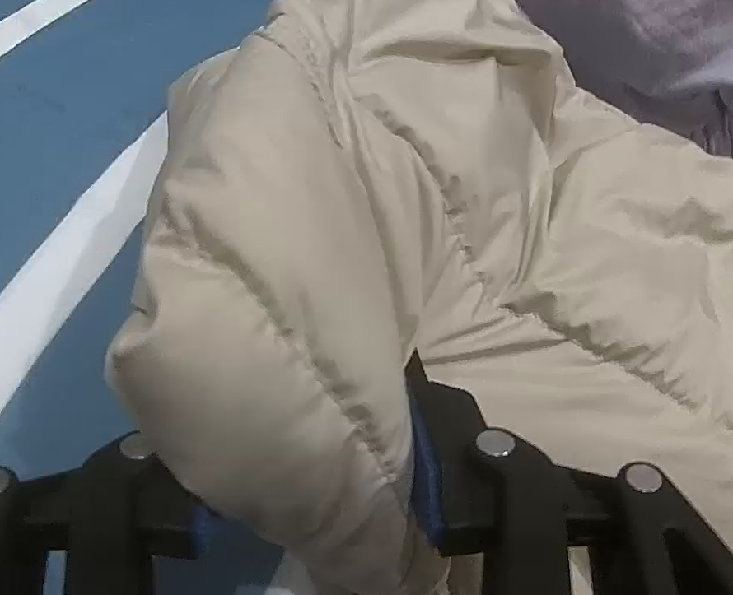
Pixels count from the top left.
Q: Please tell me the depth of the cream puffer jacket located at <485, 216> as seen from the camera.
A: around 15.3cm
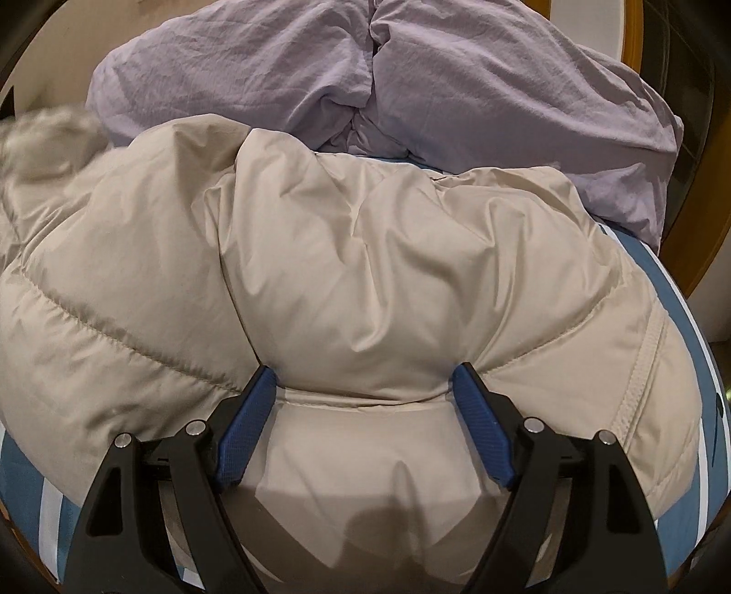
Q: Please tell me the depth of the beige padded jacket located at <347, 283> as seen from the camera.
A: around 10.4cm
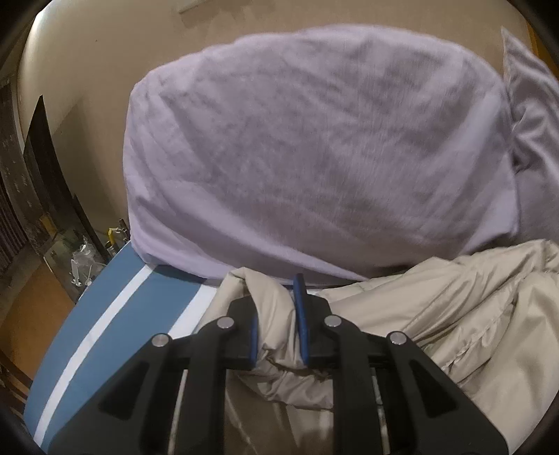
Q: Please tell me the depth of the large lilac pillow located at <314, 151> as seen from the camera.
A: around 18.0cm
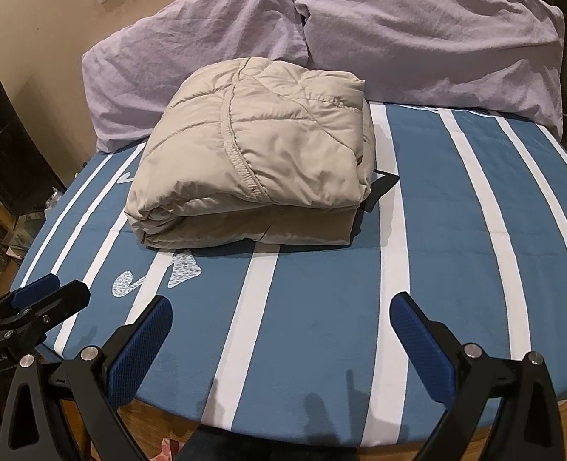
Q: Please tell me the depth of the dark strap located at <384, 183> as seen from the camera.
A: around 30.0cm
